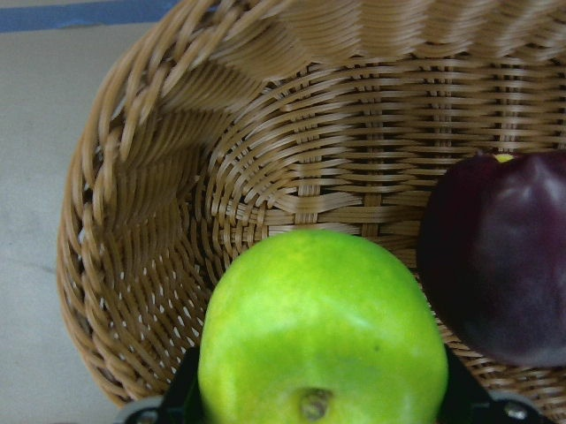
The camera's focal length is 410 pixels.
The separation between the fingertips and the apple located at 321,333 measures 4.1 cm.
